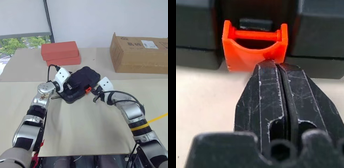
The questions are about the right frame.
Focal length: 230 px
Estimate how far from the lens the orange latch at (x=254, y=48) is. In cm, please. About 9.9 cm
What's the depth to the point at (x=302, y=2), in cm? About 8.9 cm
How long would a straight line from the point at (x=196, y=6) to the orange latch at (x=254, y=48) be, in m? About 0.029 m
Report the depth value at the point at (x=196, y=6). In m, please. About 0.090 m
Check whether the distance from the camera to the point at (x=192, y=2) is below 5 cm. No
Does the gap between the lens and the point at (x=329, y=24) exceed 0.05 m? Yes
